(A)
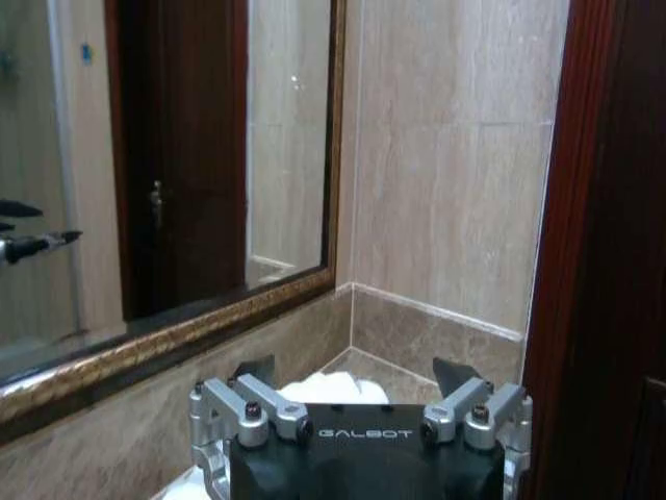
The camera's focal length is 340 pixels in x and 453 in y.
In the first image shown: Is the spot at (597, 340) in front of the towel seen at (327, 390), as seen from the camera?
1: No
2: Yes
1
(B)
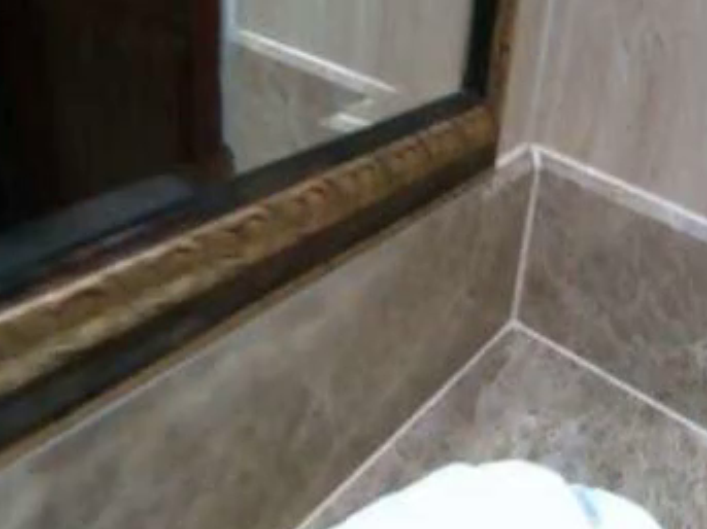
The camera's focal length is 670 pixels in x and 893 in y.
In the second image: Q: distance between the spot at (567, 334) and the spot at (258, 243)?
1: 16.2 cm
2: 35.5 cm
2
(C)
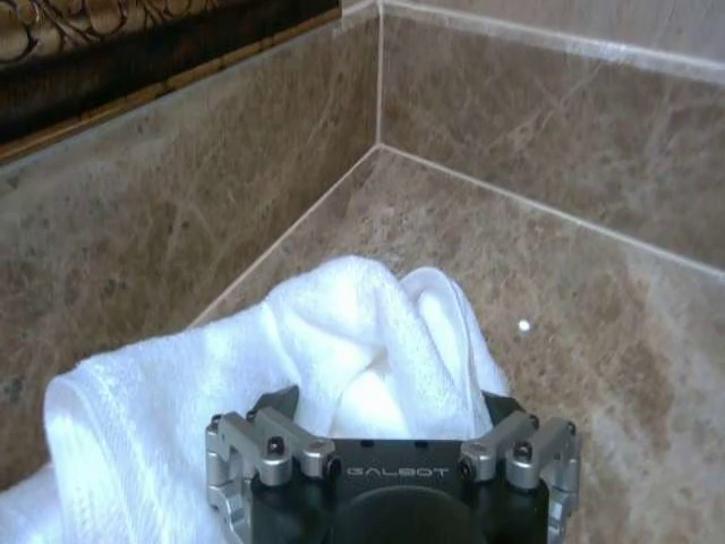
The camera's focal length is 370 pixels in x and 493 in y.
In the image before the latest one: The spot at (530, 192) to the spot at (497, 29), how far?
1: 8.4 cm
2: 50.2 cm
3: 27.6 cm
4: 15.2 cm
4
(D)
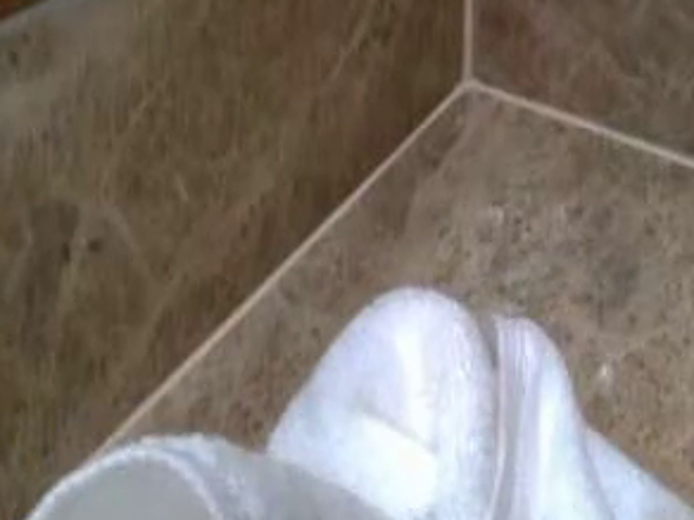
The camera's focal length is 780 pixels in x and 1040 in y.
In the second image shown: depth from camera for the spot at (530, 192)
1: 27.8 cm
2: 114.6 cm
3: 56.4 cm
3
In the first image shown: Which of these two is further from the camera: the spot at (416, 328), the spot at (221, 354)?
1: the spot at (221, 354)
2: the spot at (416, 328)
2
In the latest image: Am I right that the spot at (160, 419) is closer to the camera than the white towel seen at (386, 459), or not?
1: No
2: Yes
1
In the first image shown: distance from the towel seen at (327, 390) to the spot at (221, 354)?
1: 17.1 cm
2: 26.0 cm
1
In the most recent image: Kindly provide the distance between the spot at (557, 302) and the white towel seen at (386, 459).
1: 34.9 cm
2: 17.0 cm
2
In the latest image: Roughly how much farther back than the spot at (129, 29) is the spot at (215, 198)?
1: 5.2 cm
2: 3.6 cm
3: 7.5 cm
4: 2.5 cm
1
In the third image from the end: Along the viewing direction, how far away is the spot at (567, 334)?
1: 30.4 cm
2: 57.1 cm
2
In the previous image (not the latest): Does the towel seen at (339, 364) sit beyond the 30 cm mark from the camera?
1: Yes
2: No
2
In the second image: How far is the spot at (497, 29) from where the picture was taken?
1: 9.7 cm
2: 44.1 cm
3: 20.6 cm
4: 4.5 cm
2
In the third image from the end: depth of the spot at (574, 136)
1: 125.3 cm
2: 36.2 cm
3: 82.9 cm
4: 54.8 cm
4
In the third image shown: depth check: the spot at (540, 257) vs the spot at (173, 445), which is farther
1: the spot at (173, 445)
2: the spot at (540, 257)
2
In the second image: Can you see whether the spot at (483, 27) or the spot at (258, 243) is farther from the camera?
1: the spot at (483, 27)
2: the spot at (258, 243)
1
